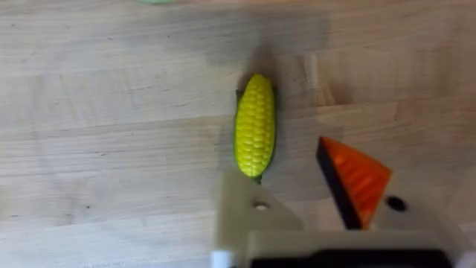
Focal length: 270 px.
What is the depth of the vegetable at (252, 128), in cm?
21.3
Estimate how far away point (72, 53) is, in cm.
21.8
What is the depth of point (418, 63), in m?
0.24
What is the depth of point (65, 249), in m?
0.26
